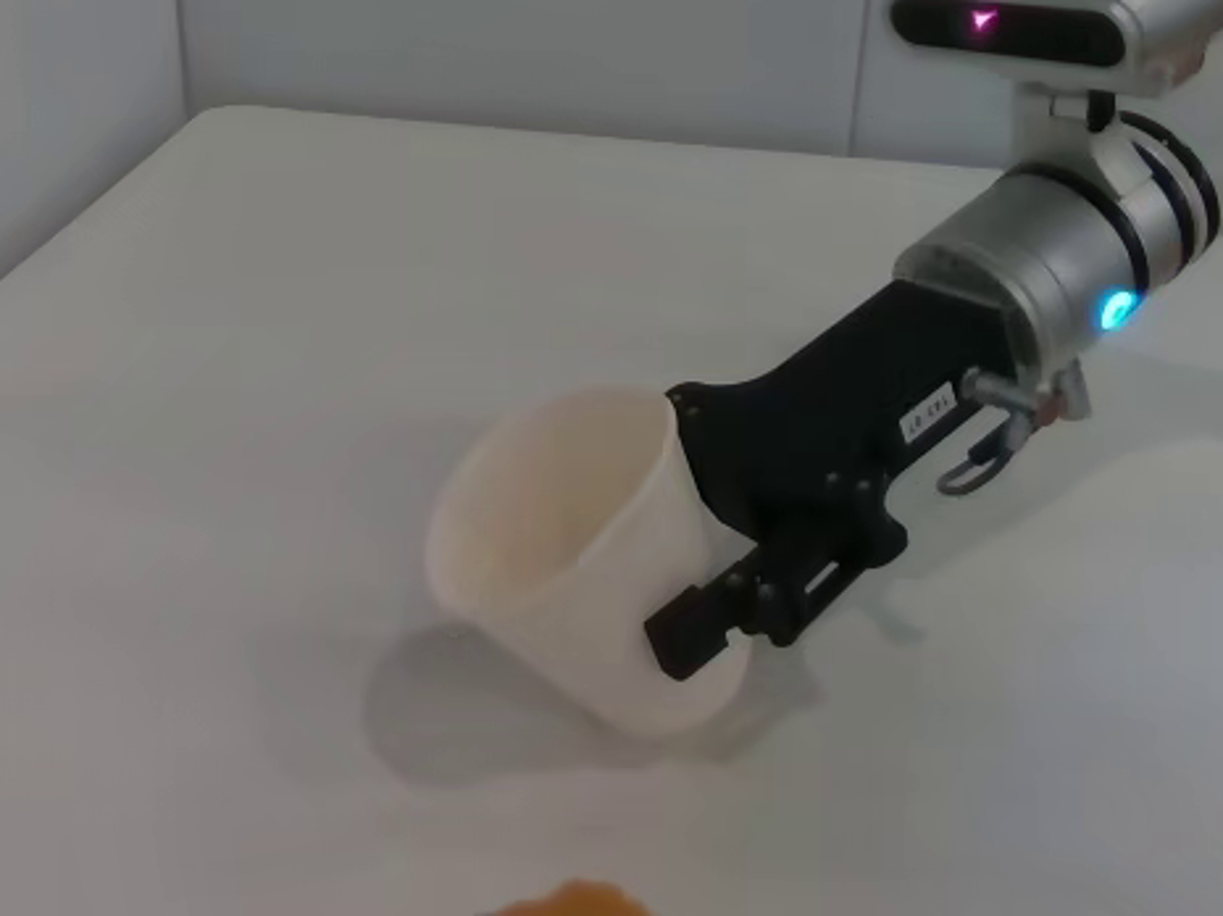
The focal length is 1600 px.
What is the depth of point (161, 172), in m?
0.863
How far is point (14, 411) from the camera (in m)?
0.631
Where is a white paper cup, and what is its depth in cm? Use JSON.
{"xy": [572, 522], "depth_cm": 47.8}
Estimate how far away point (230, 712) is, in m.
0.475
